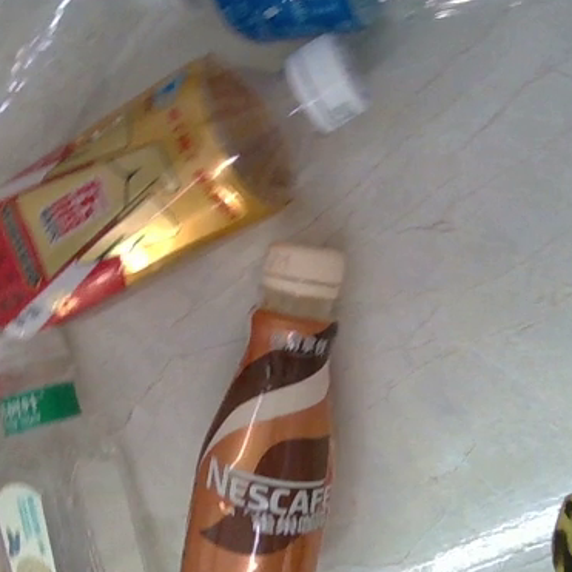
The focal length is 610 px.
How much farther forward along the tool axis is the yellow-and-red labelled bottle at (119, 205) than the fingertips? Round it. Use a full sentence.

Along the tool axis, the yellow-and-red labelled bottle at (119, 205) sits beyond the tool tip by 15 cm.

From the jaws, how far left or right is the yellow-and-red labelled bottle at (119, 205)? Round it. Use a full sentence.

Relative to the jaws, the side-to-side position of the yellow-and-red labelled bottle at (119, 205) is 5 cm to the left.

